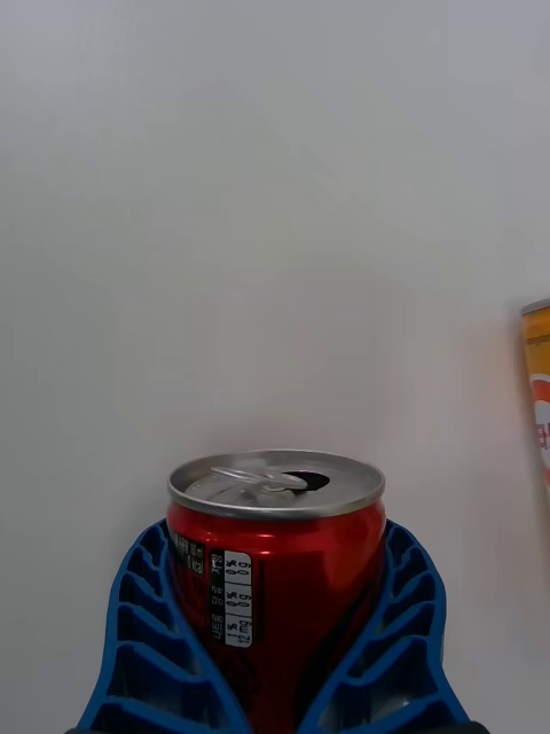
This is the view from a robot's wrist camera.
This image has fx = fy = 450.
Q: whats closer to the camera the surface at (528, 293) or the surface at (110, 517)
A: the surface at (110, 517)
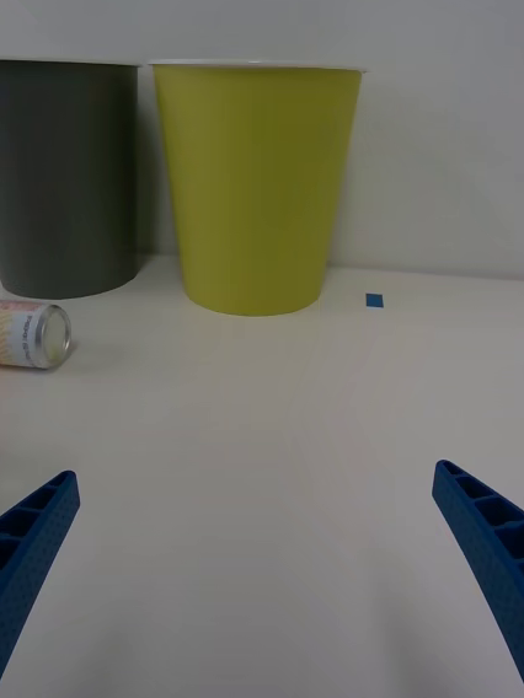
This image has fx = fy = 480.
Q: whats closer to the camera the surface at (112, 349) or the surface at (444, 412)
A: the surface at (444, 412)
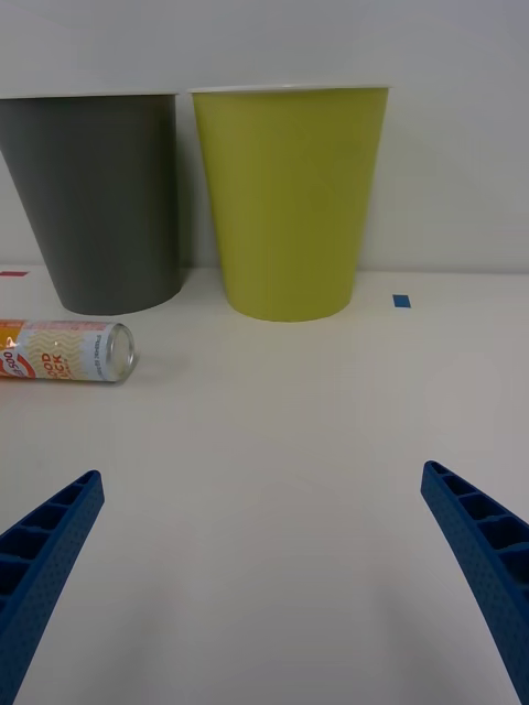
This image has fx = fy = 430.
Q: whats closer to the camera the surface at (488, 122) or the surface at (414, 662)
A: the surface at (414, 662)
